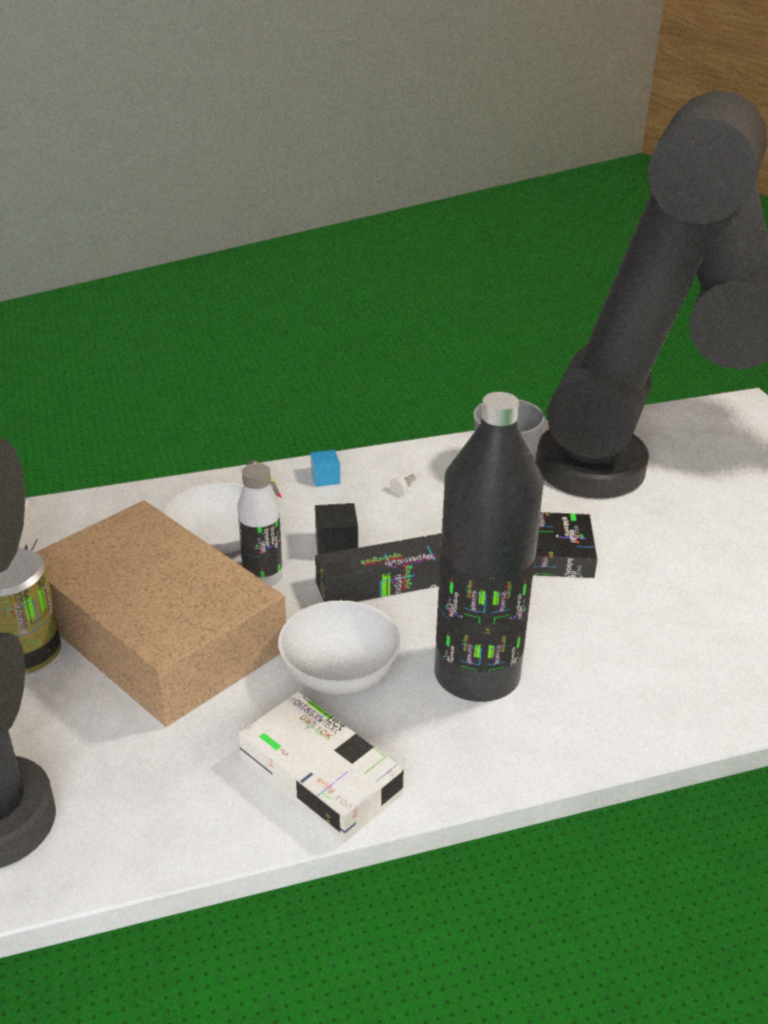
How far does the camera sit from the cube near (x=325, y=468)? 1.35 meters.
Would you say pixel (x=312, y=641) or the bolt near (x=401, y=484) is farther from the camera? The bolt near (x=401, y=484).
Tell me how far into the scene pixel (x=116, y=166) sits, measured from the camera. 3.32 meters.
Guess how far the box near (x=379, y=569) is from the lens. 1.16 meters.
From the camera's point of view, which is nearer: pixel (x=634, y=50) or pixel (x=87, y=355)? Pixel (x=87, y=355).
